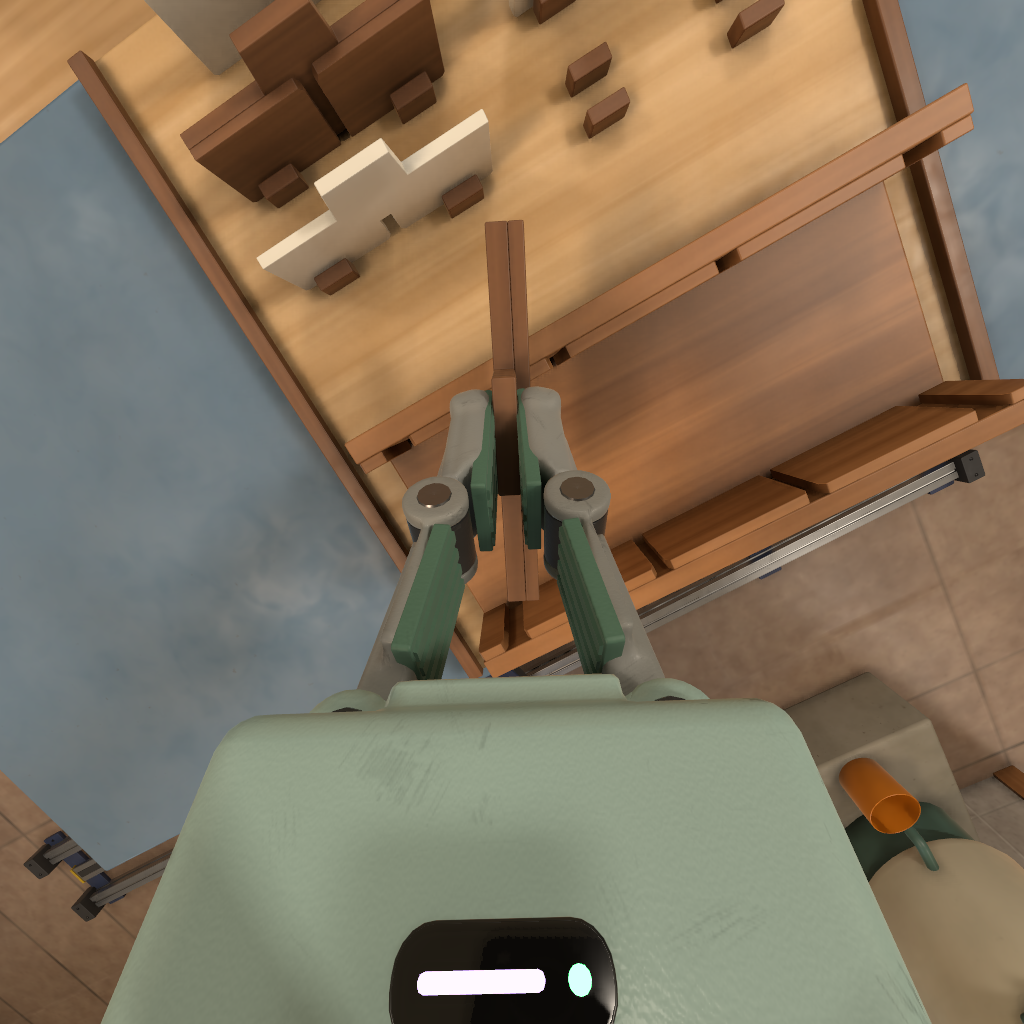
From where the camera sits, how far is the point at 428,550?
0.09 metres

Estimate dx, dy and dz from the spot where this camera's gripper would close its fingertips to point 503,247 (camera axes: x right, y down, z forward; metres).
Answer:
(-0.001, -0.063, 0.005)

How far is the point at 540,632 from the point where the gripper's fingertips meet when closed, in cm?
14.6

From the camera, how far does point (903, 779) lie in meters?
1.10

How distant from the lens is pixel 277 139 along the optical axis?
0.738ft

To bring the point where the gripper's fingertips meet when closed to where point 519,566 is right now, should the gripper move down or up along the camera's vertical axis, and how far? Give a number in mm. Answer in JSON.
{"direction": "down", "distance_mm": 38}

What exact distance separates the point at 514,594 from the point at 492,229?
0.12 m

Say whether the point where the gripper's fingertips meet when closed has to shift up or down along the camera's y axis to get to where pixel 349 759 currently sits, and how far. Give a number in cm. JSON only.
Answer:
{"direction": "down", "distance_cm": 4.7}

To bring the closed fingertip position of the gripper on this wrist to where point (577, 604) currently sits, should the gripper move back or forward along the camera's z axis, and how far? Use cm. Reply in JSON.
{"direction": "back", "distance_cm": 4.4}

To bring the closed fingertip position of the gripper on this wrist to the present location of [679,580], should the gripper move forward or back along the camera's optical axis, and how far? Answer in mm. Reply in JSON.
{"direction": "forward", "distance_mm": 109}

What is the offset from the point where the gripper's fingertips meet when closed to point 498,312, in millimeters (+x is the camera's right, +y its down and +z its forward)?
(-3, -45, 10)

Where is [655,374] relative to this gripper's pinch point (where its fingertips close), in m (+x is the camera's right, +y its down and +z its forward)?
(0.085, -0.062, 0.130)

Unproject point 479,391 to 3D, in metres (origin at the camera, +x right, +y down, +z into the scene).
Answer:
(-0.010, -0.035, 0.134)

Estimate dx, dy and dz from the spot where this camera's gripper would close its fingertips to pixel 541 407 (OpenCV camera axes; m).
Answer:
(0.010, -0.011, -0.008)

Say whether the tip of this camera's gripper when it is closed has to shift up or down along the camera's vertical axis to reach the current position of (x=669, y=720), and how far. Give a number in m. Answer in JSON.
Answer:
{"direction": "down", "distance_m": 0.043}

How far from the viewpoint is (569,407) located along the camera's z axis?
0.27m

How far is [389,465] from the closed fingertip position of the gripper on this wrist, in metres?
0.18

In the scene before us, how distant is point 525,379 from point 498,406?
0.03 metres

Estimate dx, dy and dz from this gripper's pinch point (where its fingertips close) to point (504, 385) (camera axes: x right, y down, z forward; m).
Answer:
(-0.001, -0.017, -0.007)
